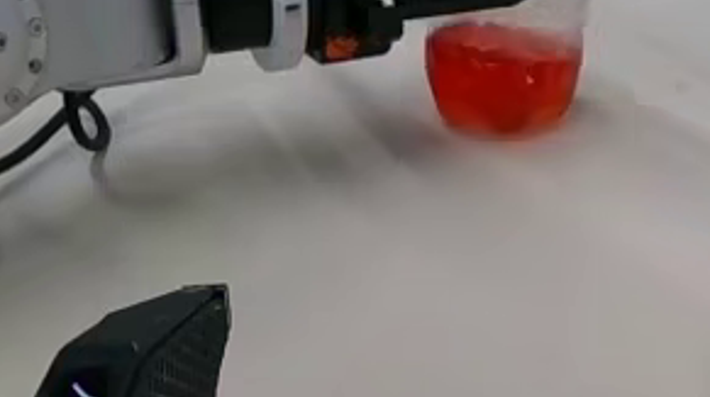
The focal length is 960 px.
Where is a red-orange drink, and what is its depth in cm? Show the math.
Position in the image: (506, 81)
Endpoints: (427, 68), (572, 92)
Size in the image = √((572 − 427)² + (92 − 68)²) = 147 px
True size ≈ 6.2 cm
Depth = focal length × true size / size in the image = 960 × 6.2 / 147 = 40.5 cm
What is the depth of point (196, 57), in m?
0.344
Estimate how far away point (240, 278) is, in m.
0.324
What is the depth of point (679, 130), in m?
0.402
